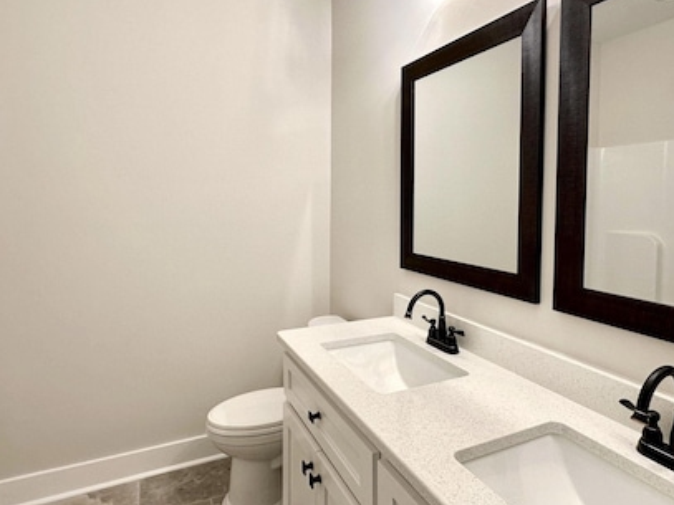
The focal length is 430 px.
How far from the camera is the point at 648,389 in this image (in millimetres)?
827

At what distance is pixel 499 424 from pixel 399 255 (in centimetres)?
98

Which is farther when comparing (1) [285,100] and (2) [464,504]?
(1) [285,100]

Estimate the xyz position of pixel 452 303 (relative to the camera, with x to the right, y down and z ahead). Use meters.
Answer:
(0.44, 0.18, 1.61)

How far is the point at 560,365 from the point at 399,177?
100 cm

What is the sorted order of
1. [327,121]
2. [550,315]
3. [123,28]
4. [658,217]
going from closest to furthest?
[658,217], [550,315], [123,28], [327,121]

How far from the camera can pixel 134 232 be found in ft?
7.11

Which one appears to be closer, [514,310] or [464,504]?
[464,504]

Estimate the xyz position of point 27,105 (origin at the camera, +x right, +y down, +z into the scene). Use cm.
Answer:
(-137, -66, 192)

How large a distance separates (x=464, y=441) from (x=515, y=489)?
16 centimetres

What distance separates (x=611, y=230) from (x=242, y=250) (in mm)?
1800

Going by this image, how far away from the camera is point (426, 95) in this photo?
1.67 metres

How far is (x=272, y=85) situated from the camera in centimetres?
234

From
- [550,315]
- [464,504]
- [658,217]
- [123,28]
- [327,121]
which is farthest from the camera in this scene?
[327,121]

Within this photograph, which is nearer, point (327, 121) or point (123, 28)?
point (123, 28)

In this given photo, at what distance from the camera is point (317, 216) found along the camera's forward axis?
254 cm

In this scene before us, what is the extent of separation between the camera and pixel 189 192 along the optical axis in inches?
88.1

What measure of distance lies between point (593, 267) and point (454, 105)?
0.77m

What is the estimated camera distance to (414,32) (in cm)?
171

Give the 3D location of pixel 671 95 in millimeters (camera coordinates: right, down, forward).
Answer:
(734, -347, 895)

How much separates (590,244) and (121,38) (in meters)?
2.17

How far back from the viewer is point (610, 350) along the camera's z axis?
3.49 ft

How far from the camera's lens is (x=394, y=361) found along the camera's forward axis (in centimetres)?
166
